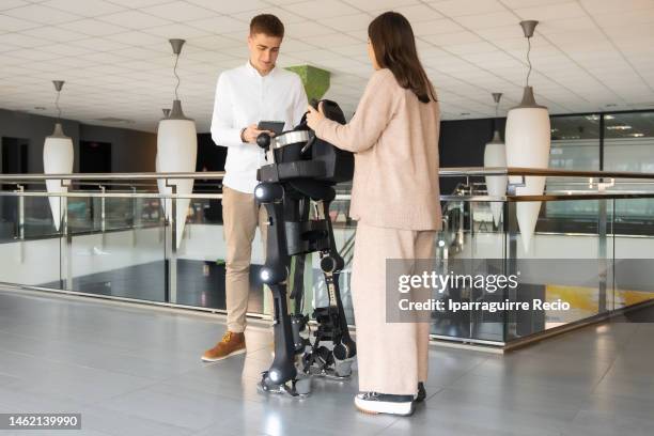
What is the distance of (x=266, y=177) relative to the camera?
96.0 inches

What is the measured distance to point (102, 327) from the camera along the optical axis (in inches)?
145

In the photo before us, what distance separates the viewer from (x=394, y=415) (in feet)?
7.56

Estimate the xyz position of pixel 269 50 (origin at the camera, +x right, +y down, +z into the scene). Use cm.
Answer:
(-24, -72, 278)

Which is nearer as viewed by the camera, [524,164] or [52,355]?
[52,355]

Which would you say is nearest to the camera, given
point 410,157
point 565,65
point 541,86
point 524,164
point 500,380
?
point 410,157

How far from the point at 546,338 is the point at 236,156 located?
189 cm

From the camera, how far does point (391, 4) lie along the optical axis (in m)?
5.39

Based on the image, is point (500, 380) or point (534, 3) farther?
point (534, 3)

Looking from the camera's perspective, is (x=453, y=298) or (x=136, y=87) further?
(x=136, y=87)

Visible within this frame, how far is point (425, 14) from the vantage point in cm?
565

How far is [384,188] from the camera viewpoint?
87.5 inches

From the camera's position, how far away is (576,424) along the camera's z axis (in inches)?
87.4

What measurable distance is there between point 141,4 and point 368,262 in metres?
4.11

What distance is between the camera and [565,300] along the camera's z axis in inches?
169

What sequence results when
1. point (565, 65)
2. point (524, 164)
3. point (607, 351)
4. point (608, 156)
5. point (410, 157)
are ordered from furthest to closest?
point (608, 156)
point (565, 65)
point (524, 164)
point (607, 351)
point (410, 157)

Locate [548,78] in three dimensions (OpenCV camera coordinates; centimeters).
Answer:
(308, -194, 899)

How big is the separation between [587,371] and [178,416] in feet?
5.78

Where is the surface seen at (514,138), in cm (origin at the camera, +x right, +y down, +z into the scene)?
(188, -80, 649)

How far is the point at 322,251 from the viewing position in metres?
2.64

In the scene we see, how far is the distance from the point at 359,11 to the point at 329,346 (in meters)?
3.42

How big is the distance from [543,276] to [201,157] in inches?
620

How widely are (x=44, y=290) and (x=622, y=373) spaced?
398cm
